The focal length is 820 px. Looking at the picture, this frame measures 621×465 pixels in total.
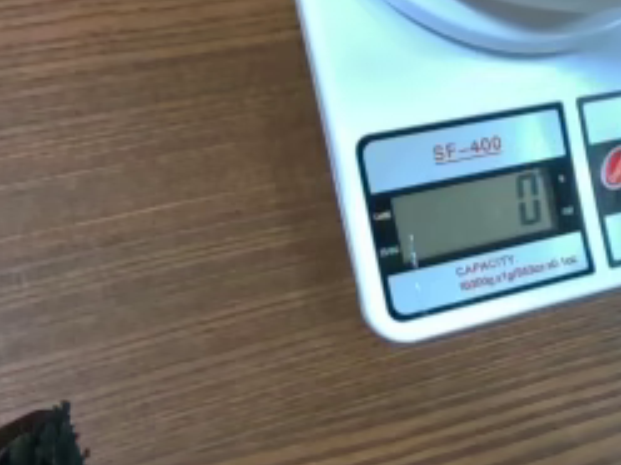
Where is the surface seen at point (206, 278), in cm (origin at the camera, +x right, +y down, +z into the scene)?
(-2.9, 1.3, 25.1)

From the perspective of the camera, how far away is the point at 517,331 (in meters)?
0.26

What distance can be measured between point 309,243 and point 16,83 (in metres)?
0.10

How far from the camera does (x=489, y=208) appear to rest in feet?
0.80

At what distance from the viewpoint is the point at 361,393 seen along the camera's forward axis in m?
0.25

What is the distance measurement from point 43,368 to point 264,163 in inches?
3.25

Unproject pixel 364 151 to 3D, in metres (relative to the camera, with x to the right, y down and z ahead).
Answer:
(0.016, -0.024, 0.238)

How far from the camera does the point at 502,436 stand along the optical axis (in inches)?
9.97

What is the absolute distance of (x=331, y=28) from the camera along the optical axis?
0.24 metres

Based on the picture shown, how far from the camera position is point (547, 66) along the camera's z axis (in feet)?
0.80

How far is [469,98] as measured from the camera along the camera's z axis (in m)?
0.24

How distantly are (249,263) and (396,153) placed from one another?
55mm

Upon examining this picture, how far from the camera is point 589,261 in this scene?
0.25 metres

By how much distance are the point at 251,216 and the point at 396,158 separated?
0.05m

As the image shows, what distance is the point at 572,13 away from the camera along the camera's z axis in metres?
0.21

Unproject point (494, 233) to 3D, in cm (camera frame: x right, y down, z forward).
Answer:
(5.6, 0.1, 24.3)

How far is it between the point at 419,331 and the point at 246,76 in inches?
3.75

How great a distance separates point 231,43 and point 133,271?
0.246 ft
